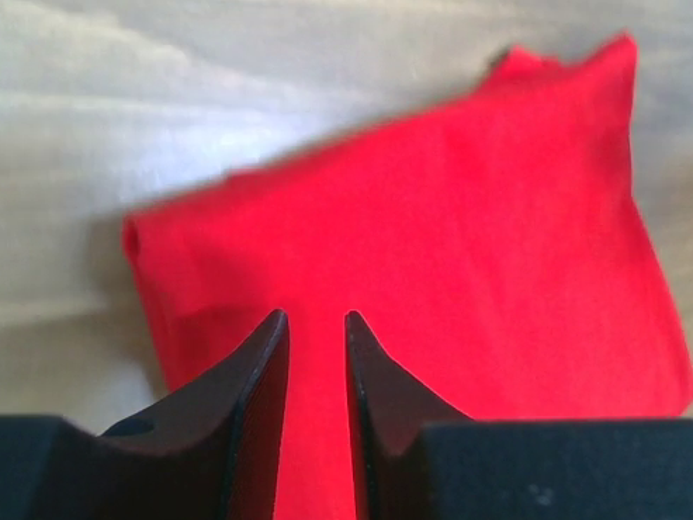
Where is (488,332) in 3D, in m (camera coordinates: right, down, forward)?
(0.064, 0.032, 0.249)

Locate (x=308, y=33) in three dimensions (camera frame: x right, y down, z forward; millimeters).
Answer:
(-14, -82, 196)

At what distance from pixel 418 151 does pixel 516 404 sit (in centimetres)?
13.3

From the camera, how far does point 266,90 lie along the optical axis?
18.9cm

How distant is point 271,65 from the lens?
0.189 metres

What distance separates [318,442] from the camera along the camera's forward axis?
0.196 m

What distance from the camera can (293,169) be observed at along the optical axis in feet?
0.617

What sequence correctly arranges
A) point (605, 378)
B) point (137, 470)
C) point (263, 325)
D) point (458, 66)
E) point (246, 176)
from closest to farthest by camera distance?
point (137, 470) < point (263, 325) < point (246, 176) < point (458, 66) < point (605, 378)

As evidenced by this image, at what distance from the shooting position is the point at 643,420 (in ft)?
0.110

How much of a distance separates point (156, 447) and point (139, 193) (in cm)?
12.1

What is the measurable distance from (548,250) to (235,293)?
0.167m

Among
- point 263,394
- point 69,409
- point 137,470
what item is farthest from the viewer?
point 69,409

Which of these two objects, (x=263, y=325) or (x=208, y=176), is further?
(x=208, y=176)

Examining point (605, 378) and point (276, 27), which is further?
point (605, 378)

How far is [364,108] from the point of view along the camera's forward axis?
213 millimetres

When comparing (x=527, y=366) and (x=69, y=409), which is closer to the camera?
(x=69, y=409)

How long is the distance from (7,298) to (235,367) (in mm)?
89

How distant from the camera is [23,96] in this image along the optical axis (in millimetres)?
148

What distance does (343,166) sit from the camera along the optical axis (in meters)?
0.193

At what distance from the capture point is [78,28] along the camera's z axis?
0.505 feet

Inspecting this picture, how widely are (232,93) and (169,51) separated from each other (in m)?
0.024

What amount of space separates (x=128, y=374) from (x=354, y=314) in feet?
0.260

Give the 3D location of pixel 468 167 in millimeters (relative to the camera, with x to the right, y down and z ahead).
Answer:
(51, -39, 231)
